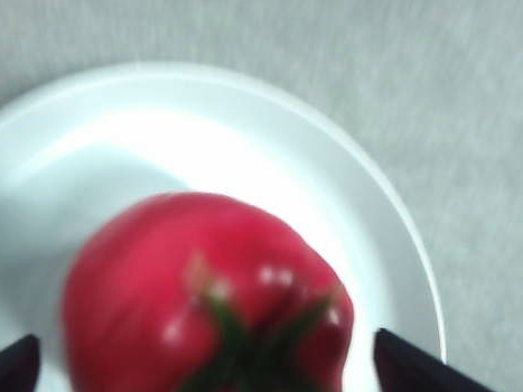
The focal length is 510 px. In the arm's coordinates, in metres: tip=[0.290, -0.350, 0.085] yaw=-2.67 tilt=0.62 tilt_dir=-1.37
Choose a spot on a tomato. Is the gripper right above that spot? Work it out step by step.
Tomato: at (207, 339)
Where the gripper would land: (212, 345)
Error right in the picture ~ -0.004 m
Error up in the picture ~ 0.001 m
Picture right, in the arm's axes = (cos(yaw), sin(yaw)) = (cos(-2.67), sin(-2.67)) = (-0.891, -0.454)
Picture up, in the arm's axes = (-sin(yaw), cos(yaw)) = (0.454, -0.891)
Move = error right * picture right + error up * picture up = -0.004 * (-0.891, -0.454) + 0.001 * (0.454, -0.891) = (0.004, 0.001) m
New position = tip + move = (0.290, -0.350) + (0.004, 0.001) = (0.294, -0.349) m
Distance to move = sqrt(0.004**2 + 0.001**2) = 0.004 m
Lined up (within 0.02 m)? 0.004 < 0.02, so yes
